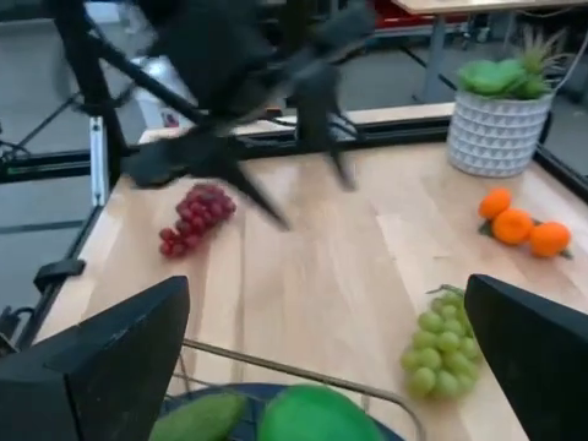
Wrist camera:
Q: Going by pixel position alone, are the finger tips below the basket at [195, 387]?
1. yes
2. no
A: 2.
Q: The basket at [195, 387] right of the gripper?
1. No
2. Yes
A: 1.
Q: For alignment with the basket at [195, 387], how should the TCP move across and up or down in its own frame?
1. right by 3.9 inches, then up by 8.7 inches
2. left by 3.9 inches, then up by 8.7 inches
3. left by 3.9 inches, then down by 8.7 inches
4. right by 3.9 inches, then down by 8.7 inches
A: 3.
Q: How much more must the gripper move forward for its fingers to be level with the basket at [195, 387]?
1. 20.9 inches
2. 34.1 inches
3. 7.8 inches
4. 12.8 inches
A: 3.
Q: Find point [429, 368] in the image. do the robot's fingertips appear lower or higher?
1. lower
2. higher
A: 2.
